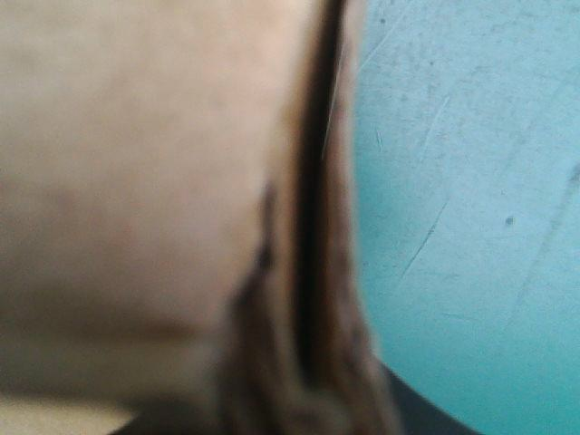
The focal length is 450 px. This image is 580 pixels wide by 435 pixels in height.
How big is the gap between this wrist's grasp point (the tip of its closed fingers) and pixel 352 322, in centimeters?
12.5

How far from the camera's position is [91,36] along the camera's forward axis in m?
0.221

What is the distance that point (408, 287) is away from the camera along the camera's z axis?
232 mm

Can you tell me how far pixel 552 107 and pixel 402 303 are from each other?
11.9 centimetres

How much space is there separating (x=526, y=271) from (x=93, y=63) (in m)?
0.237

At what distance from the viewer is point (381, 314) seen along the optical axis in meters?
0.236

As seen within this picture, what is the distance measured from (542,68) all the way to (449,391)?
16.9cm

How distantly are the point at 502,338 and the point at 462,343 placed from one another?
0.78 inches

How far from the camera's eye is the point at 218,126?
21.9cm

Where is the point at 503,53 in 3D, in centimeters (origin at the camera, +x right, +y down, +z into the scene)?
(10.1, -6.7, 21.3)

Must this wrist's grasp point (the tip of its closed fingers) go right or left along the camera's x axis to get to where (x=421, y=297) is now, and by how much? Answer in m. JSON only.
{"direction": "right", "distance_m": 0.067}

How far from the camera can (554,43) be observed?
21.0 centimetres

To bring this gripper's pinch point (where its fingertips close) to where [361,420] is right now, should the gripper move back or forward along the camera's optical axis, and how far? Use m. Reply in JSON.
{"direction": "back", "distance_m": 0.059}

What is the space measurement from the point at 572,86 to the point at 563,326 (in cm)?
11.8

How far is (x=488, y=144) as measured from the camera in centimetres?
21.8

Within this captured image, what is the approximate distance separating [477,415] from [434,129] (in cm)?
15.3

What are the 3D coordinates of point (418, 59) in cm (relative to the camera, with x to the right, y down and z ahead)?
(6.2, -6.6, 21.7)

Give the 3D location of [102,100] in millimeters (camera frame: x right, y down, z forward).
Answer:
(-91, -47, 220)

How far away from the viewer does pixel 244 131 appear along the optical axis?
0.219m

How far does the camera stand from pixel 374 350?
0.240m

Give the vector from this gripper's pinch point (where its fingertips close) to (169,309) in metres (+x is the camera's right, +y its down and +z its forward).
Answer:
(-0.059, 0.022, 0.095)

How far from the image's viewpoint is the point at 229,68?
0.220 m
